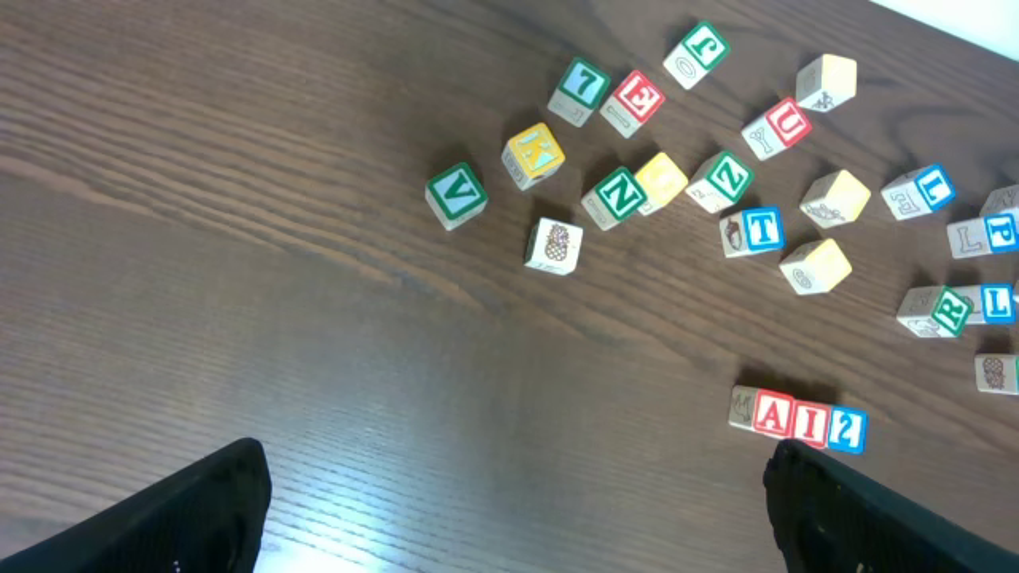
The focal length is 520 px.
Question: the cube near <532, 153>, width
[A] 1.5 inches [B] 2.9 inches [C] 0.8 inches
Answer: [A] 1.5 inches

